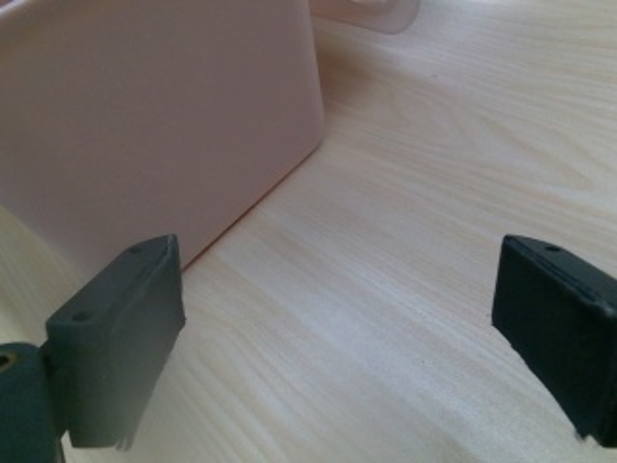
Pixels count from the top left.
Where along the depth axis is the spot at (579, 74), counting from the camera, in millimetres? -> 246 millimetres
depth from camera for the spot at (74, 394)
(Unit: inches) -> 2.6 inches
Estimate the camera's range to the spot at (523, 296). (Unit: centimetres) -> 8.9 centimetres
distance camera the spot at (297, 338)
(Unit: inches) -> 7.3 inches
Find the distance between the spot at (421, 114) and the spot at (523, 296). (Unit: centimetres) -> 18.4 centimetres
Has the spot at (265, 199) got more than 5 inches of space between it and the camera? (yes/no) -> yes
